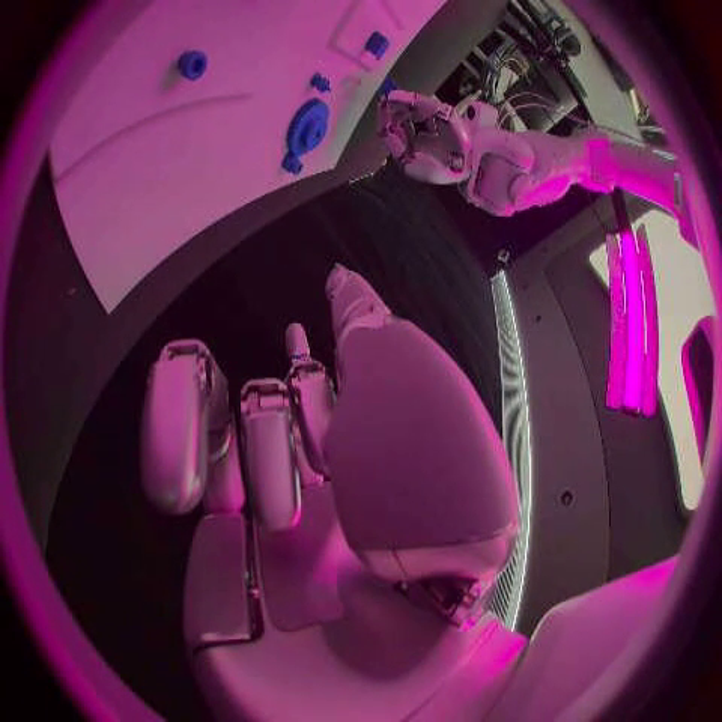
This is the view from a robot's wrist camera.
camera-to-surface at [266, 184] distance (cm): 20.4
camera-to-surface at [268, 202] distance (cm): 25.1
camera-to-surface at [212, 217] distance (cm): 16.1
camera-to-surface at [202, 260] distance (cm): 19.7
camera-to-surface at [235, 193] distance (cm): 16.8
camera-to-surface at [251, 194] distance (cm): 19.4
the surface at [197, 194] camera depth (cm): 12.3
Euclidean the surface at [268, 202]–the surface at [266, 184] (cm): 5.2
